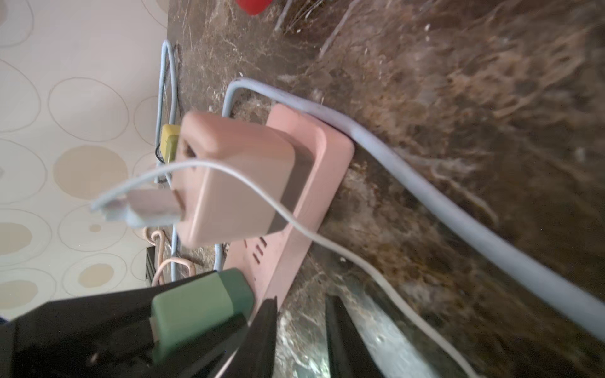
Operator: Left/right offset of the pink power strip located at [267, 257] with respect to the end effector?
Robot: Left: 2 cm
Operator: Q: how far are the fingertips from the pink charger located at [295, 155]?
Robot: 6 cm
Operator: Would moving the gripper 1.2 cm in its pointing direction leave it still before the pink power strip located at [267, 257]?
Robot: Yes
